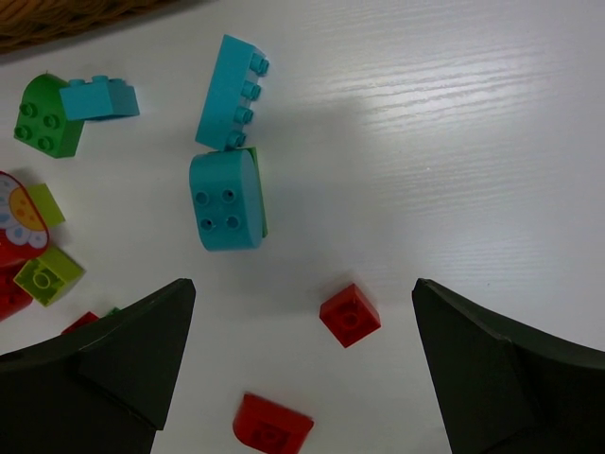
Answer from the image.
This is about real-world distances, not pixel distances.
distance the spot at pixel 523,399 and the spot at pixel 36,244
About 0.292 m.
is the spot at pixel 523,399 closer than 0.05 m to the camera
No
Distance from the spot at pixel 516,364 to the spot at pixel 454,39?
approx 0.212 m
